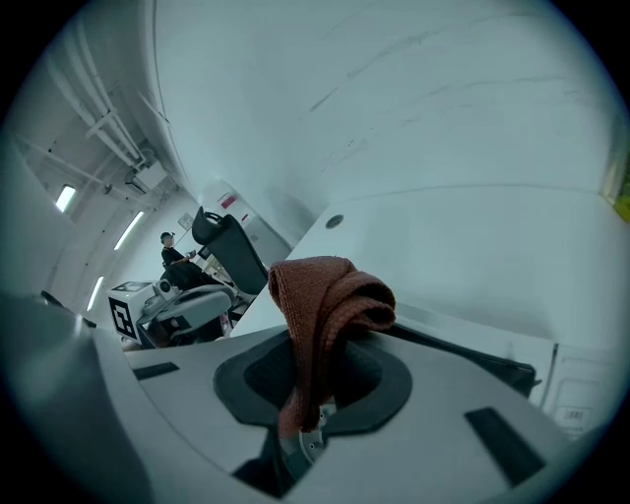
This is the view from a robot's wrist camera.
> How far do you reckon the cloth located at (x=330, y=294) is from the surface at (x=211, y=267)? Measure in centimetres. Round it. Say it as you would aloud.
three hundred forty centimetres
> If I'm looking through this camera, how far away is the cloth located at (x=330, y=294)? Measure in centimetres. Round it. Say it as you would aloud.
nine centimetres
> Give me the depth of the surface at (x=351, y=244). Measure in centimetres. Round it. Say it as you would aloud.
thirty-six centimetres
> Of the surface at (x=243, y=183) and the surface at (x=211, y=267), is the latter farther from the camera? (yes/no)
yes
> distance camera the surface at (x=442, y=230)
Measure in centimetres. Round it. Say it as you would aloud.
twenty-three centimetres
> Of the surface at (x=439, y=224) and the surface at (x=258, y=217), which sits deeper in the scene?
the surface at (x=258, y=217)
> the depth at the surface at (x=276, y=291)? Measure in centimetres. Round it. Say it as you would aloud.
ten centimetres
